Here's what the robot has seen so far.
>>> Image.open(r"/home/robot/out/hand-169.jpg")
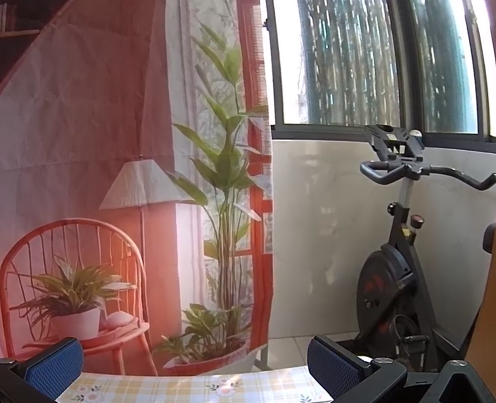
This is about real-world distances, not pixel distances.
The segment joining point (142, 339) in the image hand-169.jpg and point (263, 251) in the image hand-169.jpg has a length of 0.51 metres.
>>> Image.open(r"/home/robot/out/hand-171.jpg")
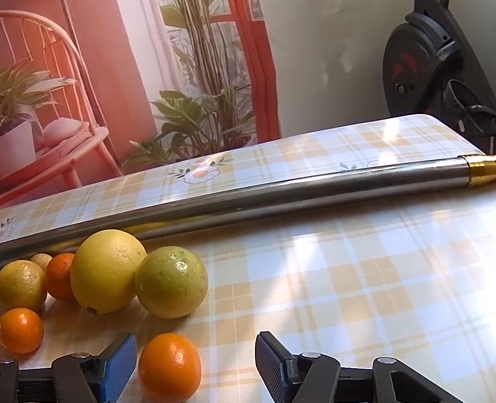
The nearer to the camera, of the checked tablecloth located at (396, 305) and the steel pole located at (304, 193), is the checked tablecloth.
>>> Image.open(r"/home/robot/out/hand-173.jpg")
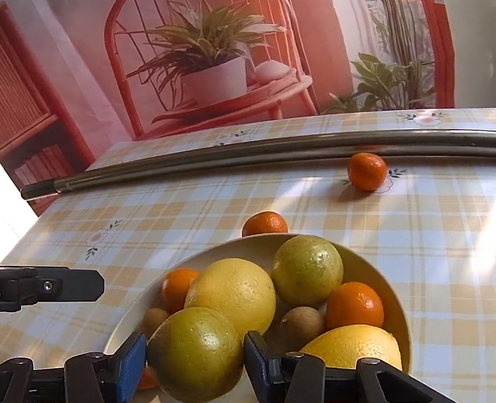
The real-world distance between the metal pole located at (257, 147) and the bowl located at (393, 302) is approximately 0.25 metres.
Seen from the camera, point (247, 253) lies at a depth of 0.26 metres.
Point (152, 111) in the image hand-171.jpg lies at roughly 0.76 metres from the camera.
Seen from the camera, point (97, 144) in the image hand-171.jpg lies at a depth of 0.69 metres.
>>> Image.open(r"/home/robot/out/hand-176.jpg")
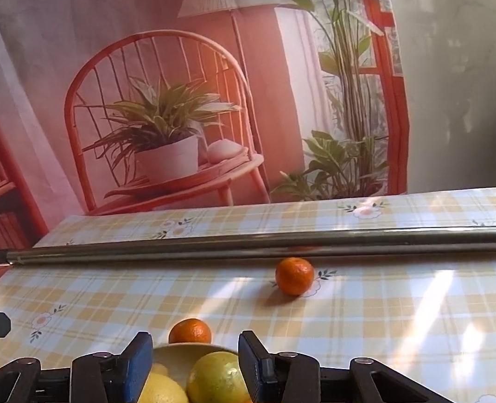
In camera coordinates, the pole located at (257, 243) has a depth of 0.38 metres.
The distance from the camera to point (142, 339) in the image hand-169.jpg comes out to 0.93 metres.
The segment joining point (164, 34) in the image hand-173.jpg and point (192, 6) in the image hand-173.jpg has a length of 0.08 metres.
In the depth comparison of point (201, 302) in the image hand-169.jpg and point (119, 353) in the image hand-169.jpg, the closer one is point (119, 353) in the image hand-169.jpg.
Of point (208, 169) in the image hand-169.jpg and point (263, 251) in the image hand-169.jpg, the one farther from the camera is point (263, 251) in the image hand-169.jpg.
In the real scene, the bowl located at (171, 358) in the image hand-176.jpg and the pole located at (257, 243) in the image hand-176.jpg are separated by 0.17 metres, point to point.
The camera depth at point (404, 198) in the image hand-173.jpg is 0.30 metres.
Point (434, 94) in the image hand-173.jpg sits 0.87 metres from the camera.
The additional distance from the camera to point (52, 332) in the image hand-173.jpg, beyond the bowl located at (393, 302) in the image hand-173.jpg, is 0.09 metres.
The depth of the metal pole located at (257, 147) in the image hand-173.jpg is 0.40 metres.
